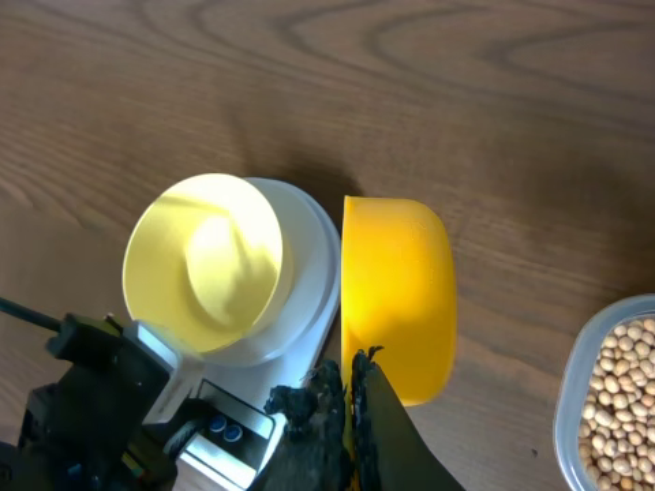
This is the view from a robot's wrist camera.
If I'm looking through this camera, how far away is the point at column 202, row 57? 17.6 in
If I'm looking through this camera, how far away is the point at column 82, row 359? 8.8 in
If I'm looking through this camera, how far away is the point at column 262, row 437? 12.2 in
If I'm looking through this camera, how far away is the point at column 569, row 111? 12.7 in
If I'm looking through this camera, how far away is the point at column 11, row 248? 18.1 in
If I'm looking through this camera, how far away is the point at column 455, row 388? 11.8 in
